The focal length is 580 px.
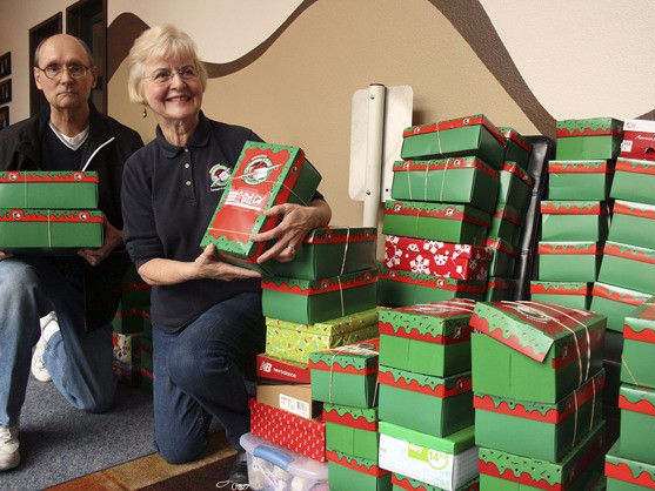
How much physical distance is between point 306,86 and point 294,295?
1.44 meters

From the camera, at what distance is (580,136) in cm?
157

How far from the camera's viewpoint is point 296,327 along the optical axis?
57.7 inches

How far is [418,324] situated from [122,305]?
1499 mm

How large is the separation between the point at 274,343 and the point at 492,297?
639 millimetres

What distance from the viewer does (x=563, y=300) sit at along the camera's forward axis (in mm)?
1542

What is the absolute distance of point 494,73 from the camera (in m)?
1.95

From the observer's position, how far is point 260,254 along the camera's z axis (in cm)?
136

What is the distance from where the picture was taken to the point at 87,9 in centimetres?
427

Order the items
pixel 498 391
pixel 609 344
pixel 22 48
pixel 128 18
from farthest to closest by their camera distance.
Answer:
1. pixel 22 48
2. pixel 128 18
3. pixel 609 344
4. pixel 498 391

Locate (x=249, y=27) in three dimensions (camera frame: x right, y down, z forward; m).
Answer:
(-0.38, -1.08, 2.86)

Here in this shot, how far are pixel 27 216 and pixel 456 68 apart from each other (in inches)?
58.4

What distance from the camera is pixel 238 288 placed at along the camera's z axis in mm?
1630

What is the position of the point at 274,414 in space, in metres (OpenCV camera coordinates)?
(-0.14, 0.43, 1.48)

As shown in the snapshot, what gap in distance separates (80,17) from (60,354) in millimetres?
3284

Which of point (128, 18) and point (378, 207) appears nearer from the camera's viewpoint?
point (378, 207)

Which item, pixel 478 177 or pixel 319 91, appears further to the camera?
pixel 319 91

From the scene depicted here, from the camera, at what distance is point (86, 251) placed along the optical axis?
1.83 metres

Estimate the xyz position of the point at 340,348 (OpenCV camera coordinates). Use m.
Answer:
(0.03, 0.25, 1.40)

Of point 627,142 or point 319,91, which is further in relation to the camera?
point 319,91

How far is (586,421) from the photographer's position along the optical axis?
3.91 feet

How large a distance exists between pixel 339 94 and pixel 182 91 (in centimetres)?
96

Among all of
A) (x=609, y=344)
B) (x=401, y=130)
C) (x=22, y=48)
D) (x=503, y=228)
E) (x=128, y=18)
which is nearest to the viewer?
(x=609, y=344)
